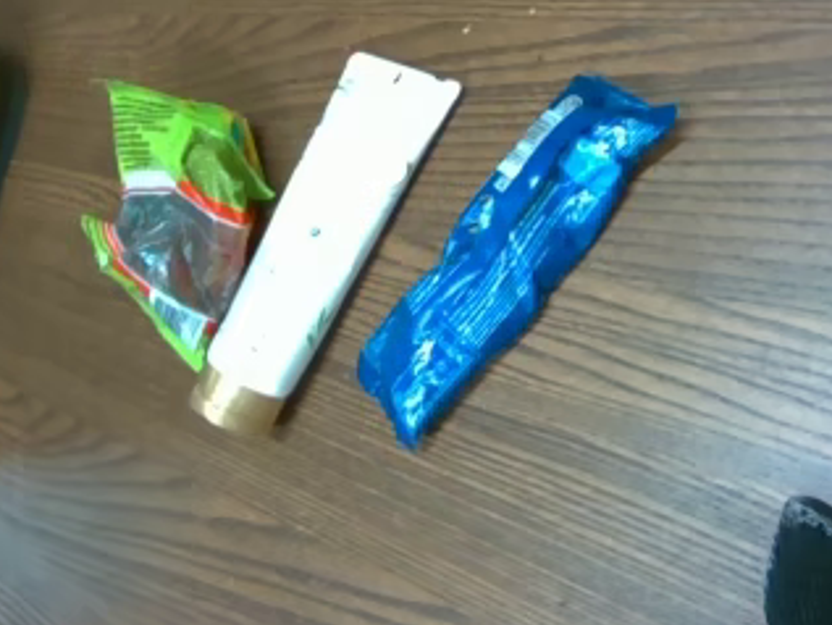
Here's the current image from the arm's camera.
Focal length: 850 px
> Turned upside down by a half turn, would the image show the green packet located at x=169, y=248 in its left half?
no
> If the image were flipped top-to-bottom, would the gold cap located at x=234, y=405 lie to the right or left of the white tube?
left
> Trimming the picture strip by strip from its top, does the green packet located at x=169, y=248 survive longer than the gold cap located at x=234, y=405?
no
> Imagine looking back at the camera from the far side of the scene. Would the gold cap located at x=234, y=405 be on your right or left compared to the white tube?
right
> If the image centre were the origin and the x-axis pointed right, would the green packet located at x=169, y=248's x value be negative or positive?
negative
